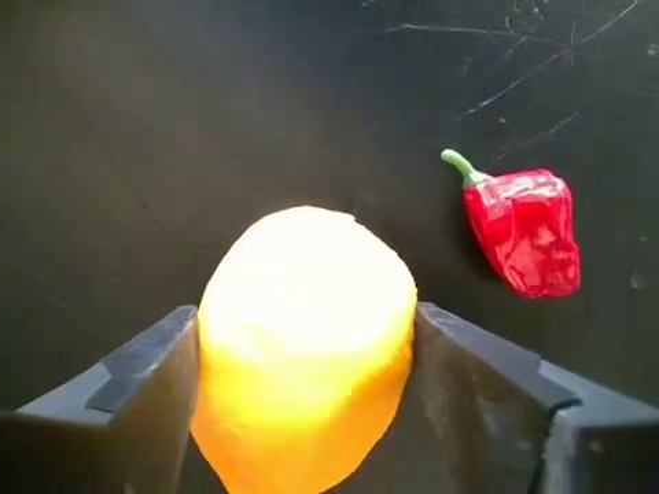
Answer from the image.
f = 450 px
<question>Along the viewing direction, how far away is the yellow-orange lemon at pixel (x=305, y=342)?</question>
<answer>9.2 centimeters</answer>
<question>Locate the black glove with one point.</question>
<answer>The camera can't see the black glove from here.</answer>
